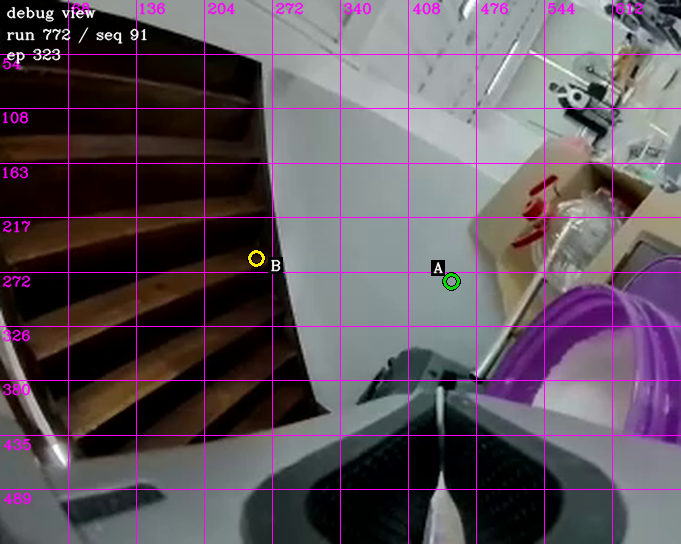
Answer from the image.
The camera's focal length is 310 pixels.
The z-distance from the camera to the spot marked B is 1.73 m.
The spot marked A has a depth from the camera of 1.47 m.
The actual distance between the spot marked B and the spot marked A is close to 1.02 m.
